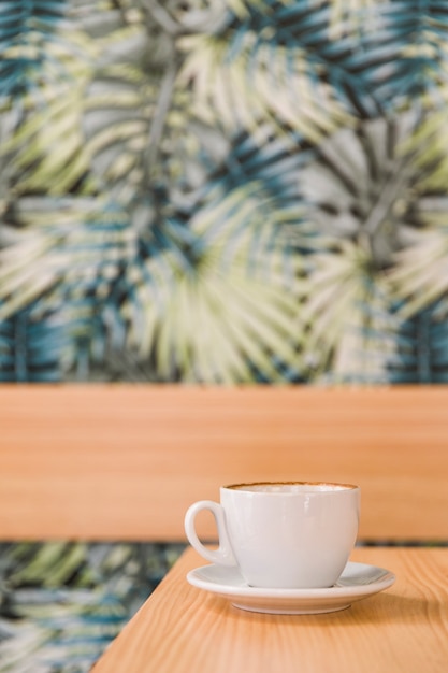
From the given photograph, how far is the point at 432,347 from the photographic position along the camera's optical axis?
150cm

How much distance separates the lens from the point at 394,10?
152 cm

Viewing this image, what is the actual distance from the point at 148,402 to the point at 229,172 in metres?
0.42

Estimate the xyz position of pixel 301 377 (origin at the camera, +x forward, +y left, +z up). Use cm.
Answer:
(151, -13, -7)

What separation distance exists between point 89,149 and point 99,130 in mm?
38

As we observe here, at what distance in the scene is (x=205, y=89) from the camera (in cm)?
154

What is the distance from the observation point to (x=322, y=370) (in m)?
1.50

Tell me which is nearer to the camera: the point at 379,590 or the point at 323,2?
the point at 379,590

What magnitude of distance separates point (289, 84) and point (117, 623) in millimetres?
972

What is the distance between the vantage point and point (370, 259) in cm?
151

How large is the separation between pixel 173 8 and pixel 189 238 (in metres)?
0.41

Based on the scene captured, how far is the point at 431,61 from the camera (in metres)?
1.51

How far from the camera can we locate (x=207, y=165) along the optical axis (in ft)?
5.04

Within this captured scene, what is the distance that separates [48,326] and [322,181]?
0.54m

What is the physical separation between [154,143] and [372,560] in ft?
2.90

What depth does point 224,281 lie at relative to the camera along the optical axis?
1521 mm

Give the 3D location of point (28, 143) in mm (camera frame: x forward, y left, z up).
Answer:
(1566, 346, 341)

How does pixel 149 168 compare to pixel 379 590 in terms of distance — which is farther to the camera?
pixel 149 168

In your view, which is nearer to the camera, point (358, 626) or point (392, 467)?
point (358, 626)

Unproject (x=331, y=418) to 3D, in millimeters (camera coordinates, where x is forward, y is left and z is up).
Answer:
(1439, -175, -134)

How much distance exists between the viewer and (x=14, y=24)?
1.57m
